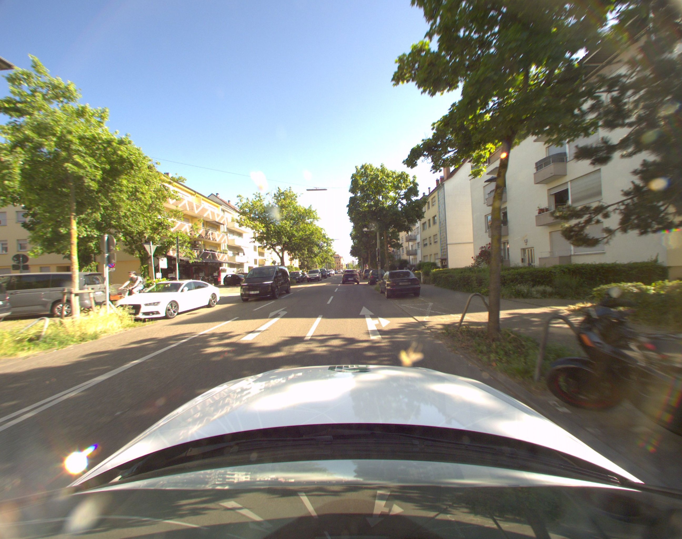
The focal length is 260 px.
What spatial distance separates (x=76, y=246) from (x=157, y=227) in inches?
664

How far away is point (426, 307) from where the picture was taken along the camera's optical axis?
371 inches

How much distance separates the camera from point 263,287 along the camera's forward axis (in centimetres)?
1417

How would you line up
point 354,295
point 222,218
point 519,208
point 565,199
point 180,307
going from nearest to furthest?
point 180,307
point 354,295
point 565,199
point 519,208
point 222,218

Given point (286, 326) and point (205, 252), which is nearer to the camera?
point (286, 326)

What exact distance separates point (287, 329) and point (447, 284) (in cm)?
1255

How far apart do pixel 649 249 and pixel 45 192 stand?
23.2 meters

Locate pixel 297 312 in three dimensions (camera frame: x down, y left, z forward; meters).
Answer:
(1.56, 1.70, 9.03)

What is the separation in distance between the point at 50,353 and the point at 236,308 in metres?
5.98

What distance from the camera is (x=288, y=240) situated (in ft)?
97.0

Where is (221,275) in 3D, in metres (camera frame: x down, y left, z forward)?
(1.15, 18.34, 37.56)

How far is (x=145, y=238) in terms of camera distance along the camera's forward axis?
22.1 meters

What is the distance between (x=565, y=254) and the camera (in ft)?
51.5

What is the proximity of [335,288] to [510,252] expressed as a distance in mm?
14895

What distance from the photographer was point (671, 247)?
10923 mm

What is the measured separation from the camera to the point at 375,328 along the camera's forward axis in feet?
21.7

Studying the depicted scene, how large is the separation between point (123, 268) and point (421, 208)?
28035 millimetres

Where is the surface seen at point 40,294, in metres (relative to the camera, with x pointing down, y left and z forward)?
(1.06, 12.59, 10.53)

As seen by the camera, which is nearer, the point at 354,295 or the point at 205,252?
the point at 354,295

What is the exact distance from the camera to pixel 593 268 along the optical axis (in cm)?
1097

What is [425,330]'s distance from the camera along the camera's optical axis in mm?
6342

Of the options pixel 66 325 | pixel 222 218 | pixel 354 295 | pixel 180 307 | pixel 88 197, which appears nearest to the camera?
pixel 66 325
